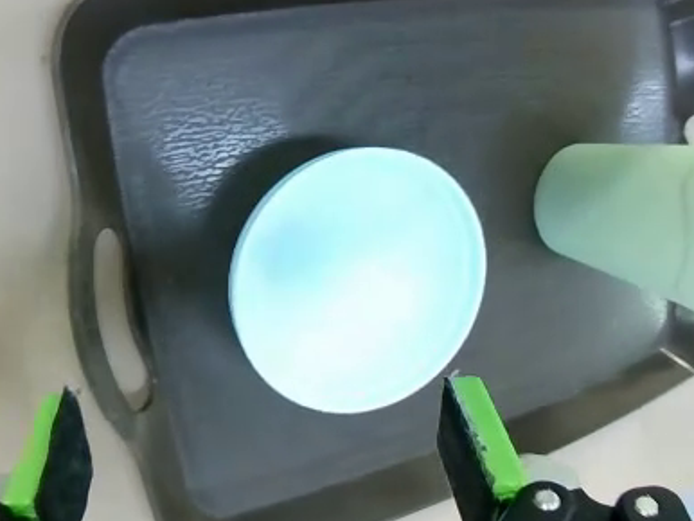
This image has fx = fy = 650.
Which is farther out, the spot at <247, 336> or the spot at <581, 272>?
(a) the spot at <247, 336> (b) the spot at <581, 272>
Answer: b
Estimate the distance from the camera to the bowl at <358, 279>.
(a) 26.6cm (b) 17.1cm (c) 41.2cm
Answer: a
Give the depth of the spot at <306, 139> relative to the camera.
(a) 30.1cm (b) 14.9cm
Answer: a
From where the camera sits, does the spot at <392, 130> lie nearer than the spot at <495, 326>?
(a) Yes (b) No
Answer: a
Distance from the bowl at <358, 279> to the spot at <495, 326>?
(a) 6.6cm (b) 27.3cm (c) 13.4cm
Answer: c
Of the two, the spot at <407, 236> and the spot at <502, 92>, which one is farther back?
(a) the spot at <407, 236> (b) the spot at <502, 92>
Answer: b
